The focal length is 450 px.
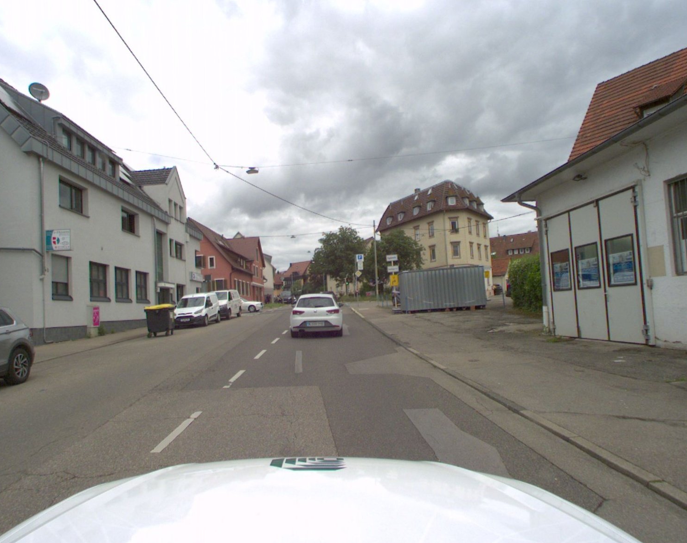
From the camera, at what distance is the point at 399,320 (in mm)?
20176

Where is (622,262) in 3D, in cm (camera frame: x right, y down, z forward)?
(591, -16, 1032)

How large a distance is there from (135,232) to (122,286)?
12.0 ft

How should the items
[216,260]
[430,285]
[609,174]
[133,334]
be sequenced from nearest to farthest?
[609,174] → [133,334] → [430,285] → [216,260]

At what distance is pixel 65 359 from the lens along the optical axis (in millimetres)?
12073

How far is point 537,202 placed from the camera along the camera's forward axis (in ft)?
45.4

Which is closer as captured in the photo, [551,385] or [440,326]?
[551,385]

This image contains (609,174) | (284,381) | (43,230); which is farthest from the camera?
(43,230)

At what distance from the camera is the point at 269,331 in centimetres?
1761

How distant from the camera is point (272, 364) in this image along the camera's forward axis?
9.32m

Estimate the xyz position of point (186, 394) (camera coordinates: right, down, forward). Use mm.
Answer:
(-2544, 1948, 6932)

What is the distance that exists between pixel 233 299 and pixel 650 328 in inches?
960

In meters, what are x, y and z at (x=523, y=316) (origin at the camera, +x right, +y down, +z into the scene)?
(7.22, 1.83, 19.14)

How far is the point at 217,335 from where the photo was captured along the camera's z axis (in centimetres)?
1710

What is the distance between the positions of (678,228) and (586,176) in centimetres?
288

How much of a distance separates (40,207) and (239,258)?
36172 millimetres

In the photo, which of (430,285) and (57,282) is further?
(430,285)

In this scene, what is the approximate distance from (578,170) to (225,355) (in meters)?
9.69

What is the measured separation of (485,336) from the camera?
13.3 meters

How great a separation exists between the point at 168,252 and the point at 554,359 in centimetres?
2574

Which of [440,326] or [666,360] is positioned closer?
[666,360]

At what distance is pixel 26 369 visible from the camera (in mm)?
8379

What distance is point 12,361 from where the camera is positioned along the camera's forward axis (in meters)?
8.08
